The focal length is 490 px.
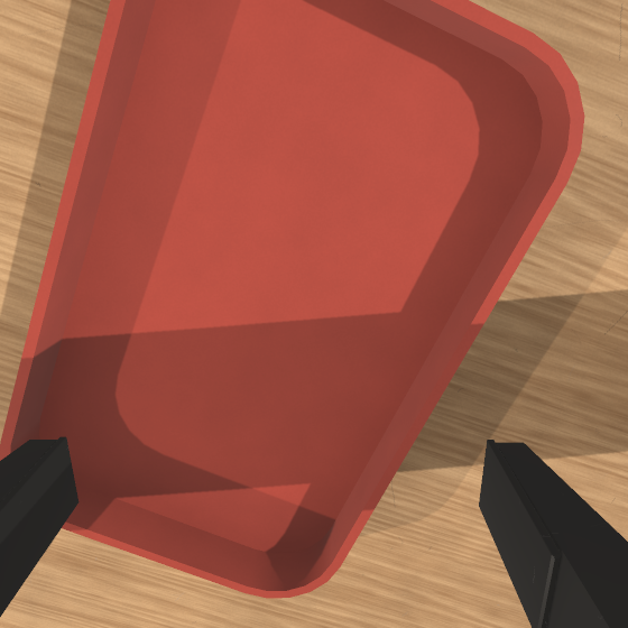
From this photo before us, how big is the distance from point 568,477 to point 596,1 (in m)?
0.18

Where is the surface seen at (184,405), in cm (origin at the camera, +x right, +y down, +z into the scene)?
(-5.6, 3.9, 21.1)

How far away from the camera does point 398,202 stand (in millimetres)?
180

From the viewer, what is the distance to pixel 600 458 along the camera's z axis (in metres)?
0.22

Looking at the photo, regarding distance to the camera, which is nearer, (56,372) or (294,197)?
(294,197)

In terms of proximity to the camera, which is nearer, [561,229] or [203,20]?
[203,20]

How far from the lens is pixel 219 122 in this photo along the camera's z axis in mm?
173

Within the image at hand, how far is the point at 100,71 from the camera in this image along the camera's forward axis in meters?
0.15

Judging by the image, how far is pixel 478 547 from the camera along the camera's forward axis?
23.4cm

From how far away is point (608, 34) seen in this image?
162 millimetres

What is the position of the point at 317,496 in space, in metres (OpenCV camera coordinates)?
(0.002, 0.083, 0.224)

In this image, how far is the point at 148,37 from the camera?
0.17 metres

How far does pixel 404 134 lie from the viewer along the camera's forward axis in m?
0.17

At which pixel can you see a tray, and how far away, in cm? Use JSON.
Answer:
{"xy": [279, 265], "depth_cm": 18.9}

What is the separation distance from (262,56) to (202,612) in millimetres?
261

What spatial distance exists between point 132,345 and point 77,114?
0.293 ft

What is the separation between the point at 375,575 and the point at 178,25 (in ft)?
0.82

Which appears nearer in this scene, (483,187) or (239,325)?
(483,187)
